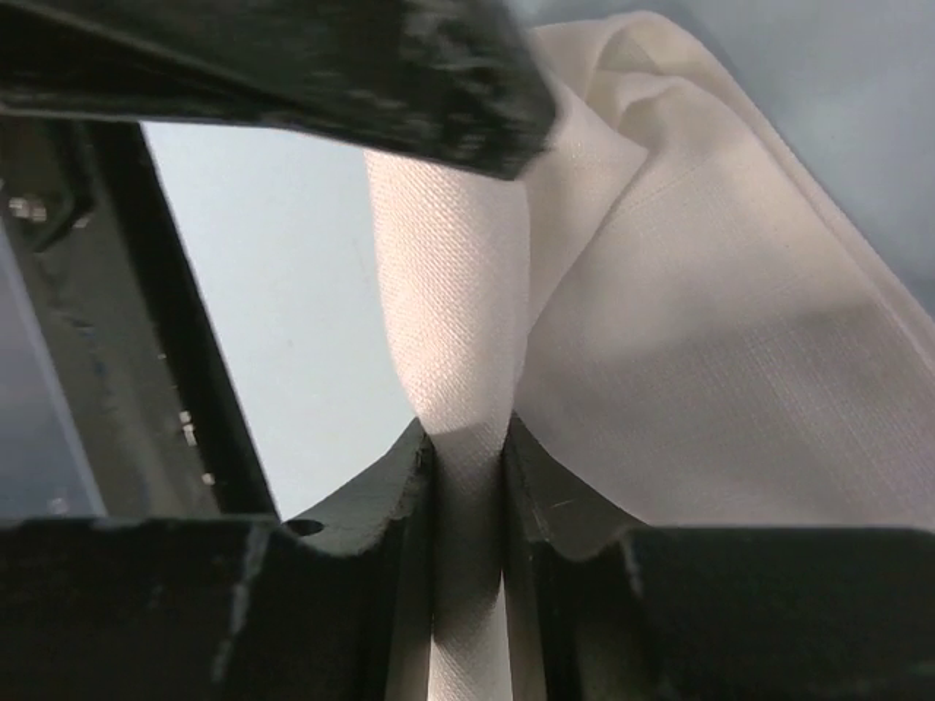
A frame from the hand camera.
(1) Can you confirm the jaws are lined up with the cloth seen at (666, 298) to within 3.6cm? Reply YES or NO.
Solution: NO
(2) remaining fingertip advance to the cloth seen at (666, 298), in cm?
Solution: Something like 0.6cm.
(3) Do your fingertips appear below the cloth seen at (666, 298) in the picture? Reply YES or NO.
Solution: YES.
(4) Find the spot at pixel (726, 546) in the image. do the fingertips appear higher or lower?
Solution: The fingertips are higher in the image.
